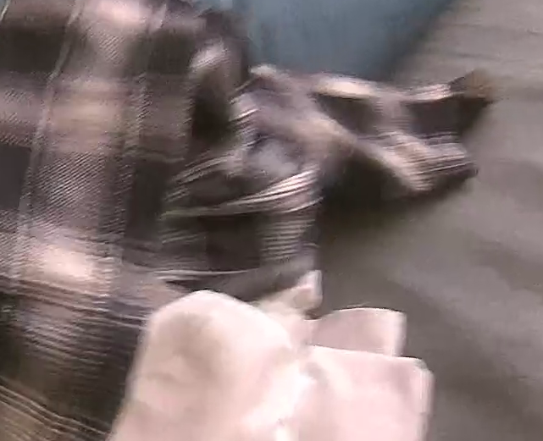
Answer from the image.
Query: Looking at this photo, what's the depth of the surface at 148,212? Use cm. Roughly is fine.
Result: 20 centimetres.
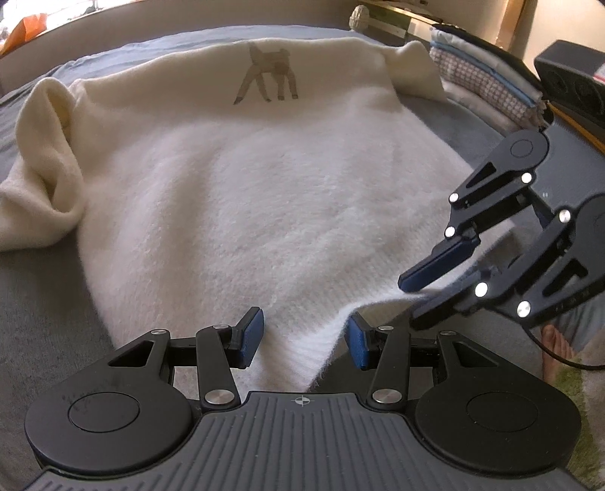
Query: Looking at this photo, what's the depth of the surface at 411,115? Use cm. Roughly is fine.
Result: 38 centimetres.
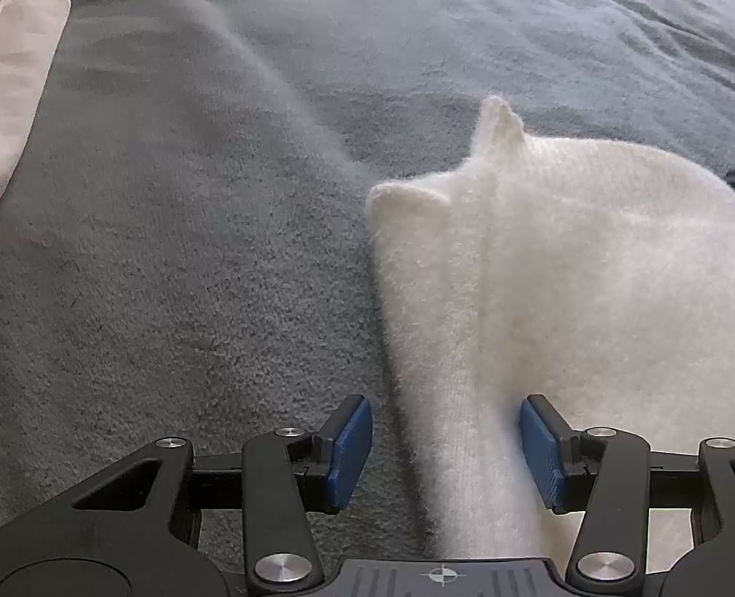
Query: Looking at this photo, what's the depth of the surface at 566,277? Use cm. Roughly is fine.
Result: 19 centimetres.
